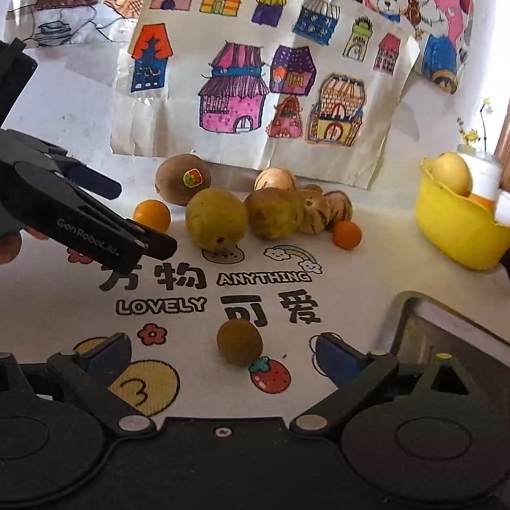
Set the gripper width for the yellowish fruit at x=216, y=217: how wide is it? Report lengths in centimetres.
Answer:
5.6 centimetres.
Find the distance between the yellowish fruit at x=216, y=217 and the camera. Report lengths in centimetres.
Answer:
26.3 centimetres.
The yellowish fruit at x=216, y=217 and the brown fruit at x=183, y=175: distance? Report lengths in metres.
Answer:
0.086 metres.
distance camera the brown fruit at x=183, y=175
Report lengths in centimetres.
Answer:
31.7 centimetres.
